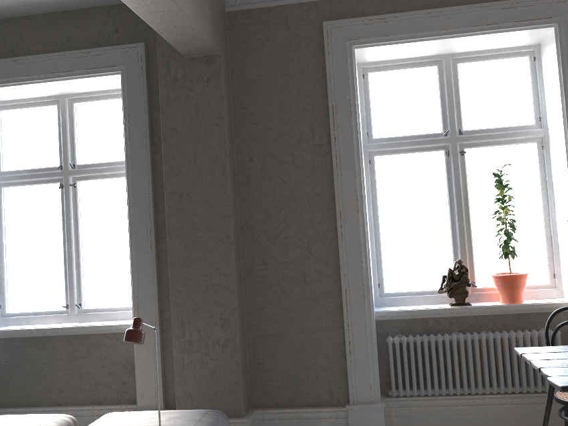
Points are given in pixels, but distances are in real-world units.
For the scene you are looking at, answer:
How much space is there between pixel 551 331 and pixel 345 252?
1.49 meters

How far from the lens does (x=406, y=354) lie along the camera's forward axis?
415cm

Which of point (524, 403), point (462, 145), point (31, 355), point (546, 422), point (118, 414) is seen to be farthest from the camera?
point (31, 355)

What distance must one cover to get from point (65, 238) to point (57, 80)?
4.14 feet

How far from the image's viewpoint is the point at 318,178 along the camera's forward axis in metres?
4.18

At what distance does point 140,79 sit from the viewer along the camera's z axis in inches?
173

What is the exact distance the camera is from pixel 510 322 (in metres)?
4.14

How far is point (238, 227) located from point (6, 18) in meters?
2.45

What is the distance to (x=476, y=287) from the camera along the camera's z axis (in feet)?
14.2

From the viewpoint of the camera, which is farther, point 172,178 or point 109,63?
point 109,63

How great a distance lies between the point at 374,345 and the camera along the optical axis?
406cm

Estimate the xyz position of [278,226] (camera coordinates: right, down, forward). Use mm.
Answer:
(-38, 93, 4218)

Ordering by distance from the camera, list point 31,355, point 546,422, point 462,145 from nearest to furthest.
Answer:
1. point 546,422
2. point 462,145
3. point 31,355

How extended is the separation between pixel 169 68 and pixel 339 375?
2.44m

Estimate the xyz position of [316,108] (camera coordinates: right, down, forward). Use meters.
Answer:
(0.23, -0.74, 4.20)

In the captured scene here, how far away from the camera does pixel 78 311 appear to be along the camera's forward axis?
4.86 meters

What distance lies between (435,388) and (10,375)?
3.25 meters

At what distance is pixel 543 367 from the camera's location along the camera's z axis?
117 inches

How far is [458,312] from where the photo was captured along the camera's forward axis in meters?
4.15

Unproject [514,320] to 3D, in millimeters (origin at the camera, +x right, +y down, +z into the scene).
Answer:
(1614, 750, 4142)

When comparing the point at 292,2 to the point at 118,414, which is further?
the point at 292,2

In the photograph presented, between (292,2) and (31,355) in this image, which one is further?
(31,355)

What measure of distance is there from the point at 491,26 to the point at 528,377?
7.95ft
